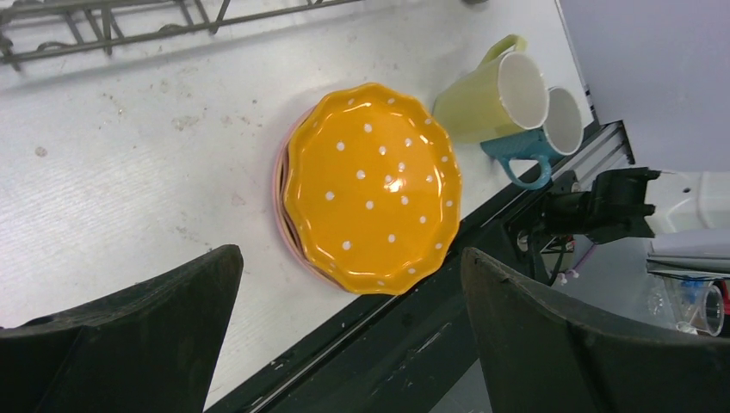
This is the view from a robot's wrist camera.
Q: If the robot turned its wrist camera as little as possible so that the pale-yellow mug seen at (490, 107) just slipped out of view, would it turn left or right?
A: left
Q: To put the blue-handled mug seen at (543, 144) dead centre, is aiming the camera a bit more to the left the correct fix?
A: no
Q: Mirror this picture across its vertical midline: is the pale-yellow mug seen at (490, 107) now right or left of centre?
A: left
